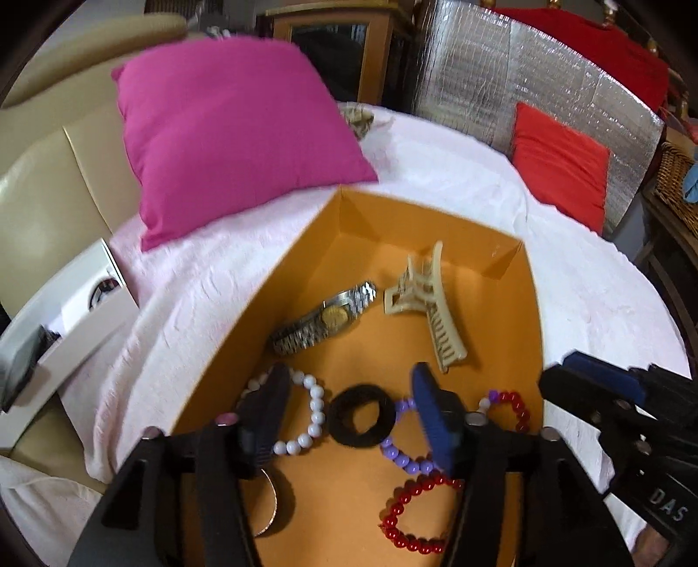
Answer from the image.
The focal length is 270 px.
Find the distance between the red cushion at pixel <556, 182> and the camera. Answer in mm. From the viewpoint of this photo, the red cushion at pixel <556, 182> is 580 millimeters away.
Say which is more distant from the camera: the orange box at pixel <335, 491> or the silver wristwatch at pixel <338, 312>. In terms of distance to the camera, between the orange box at pixel <335, 491> and the silver wristwatch at pixel <338, 312> the larger belongs to the silver wristwatch.
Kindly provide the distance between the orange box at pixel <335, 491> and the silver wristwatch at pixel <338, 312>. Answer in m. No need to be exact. A string stretched from the orange box at pixel <335, 491> to the silver wristwatch at pixel <338, 312> would measure 0.14 meters.
